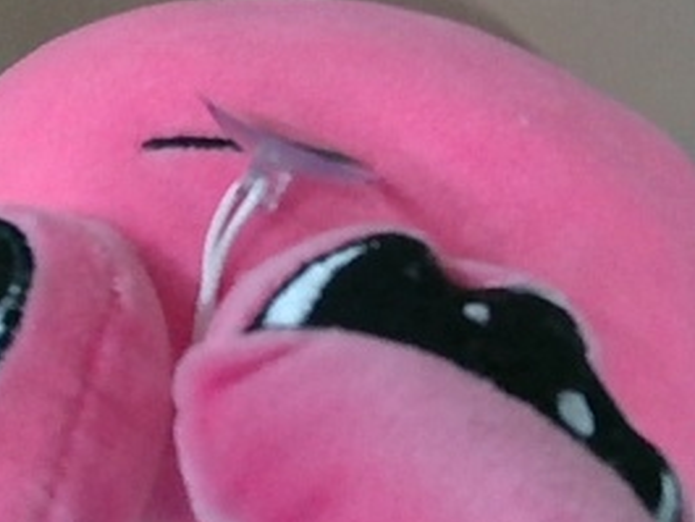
Given the spot at pixel [179, 287] and the spot at pixel [397, 405], return the one farther from the camera.
The spot at pixel [179, 287].
Given the spot at pixel [87, 276] and the spot at pixel [232, 17], return the one farther from the camera.
The spot at pixel [232, 17].
Given the spot at pixel [609, 402] and the spot at pixel [635, 169], return the one farther from the camera.
The spot at pixel [635, 169].
Give the depth of the spot at pixel [538, 3] relative to the camera.
245 millimetres.
how far is it the spot at pixel [179, 287] to the spot at pixel [232, 17]
70 millimetres.
Quick check: how far is the spot at pixel [397, 405] from the spot at pixel [635, 169]?
124 millimetres.
distance from the spot at pixel [538, 3] to the spot at pixel [87, 276]?
145 millimetres.
